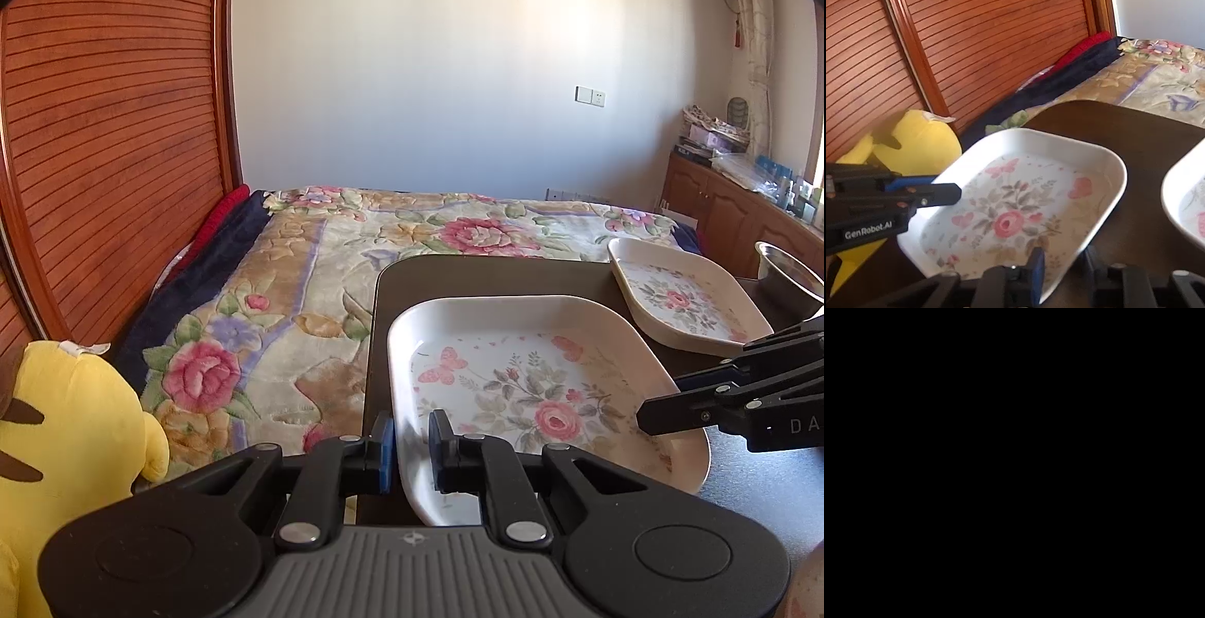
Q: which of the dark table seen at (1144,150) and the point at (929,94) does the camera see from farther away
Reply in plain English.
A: Comparing the point at (929,94) and the dark table seen at (1144,150), the more distant object is the point at (929,94).
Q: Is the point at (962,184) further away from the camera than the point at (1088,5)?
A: nope
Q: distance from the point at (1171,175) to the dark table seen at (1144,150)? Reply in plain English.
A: The direct distance between the point at (1171,175) and the dark table seen at (1144,150) works out to 5.8 centimeters.
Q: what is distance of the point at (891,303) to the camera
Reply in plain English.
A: From the lens, the point at (891,303) is about 6.5 centimeters away.
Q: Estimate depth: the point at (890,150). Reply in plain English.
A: From the look of it, the point at (890,150) is 55.1 centimeters from the camera.
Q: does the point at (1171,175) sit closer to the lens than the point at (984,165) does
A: yep
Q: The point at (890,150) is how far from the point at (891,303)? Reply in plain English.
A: As the crow flies, the point at (891,303) to the point at (890,150) is 53.8 centimeters.
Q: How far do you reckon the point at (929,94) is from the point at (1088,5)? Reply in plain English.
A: The real-world distance between the point at (929,94) and the point at (1088,5) is approximately 69.7 centimeters.
